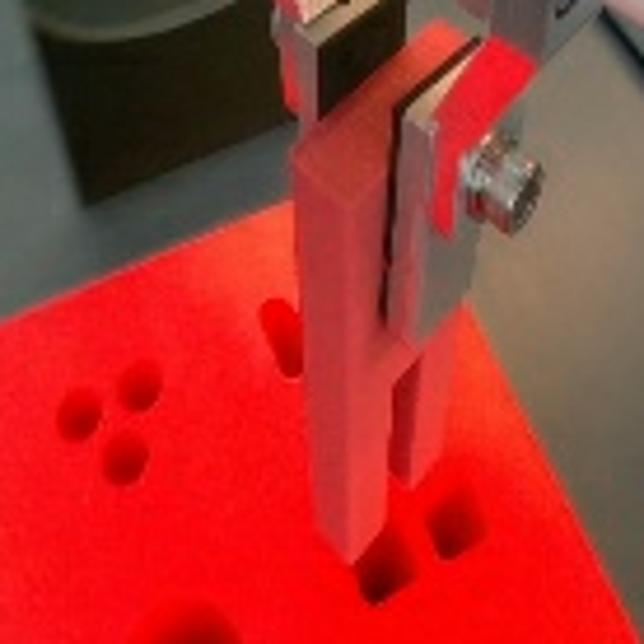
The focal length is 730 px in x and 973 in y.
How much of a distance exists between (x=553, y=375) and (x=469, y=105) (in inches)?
8.44

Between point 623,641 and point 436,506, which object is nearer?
point 623,641

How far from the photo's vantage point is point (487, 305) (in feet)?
1.055

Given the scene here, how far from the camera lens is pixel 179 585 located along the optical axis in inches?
8.23

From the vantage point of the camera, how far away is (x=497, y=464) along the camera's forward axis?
22.9cm

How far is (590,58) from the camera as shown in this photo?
0.395m

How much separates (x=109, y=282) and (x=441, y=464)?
0.124m

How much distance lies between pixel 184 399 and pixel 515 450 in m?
0.108

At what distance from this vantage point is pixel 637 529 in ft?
0.898

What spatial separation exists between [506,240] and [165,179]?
0.161 metres

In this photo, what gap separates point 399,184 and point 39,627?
14.7 cm

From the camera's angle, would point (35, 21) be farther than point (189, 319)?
Yes

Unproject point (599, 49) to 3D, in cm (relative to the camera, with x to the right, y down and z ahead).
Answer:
(14.9, -10.9, 39.8)

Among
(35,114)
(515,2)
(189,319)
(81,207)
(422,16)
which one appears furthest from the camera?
(422,16)

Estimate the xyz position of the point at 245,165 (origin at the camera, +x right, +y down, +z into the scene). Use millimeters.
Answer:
(-37, -56, 360)

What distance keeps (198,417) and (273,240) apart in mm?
61

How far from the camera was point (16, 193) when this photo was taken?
1.145ft

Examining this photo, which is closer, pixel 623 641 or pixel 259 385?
pixel 623 641

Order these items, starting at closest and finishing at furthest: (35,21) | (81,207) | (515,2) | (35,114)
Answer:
(515,2) → (35,21) → (81,207) → (35,114)

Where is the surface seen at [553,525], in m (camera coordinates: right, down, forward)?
(0.071, 0.047, 0.220)

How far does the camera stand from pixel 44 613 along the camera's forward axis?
0.204 m

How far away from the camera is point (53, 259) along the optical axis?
1.087 feet

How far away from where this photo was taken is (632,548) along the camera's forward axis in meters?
0.270
